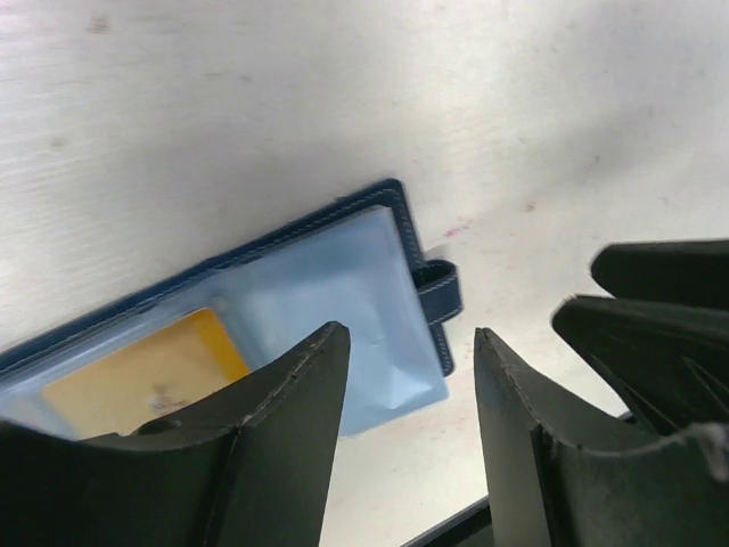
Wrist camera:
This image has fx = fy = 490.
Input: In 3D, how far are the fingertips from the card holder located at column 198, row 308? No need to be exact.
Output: 7 cm
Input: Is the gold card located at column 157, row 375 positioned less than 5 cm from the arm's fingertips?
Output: no
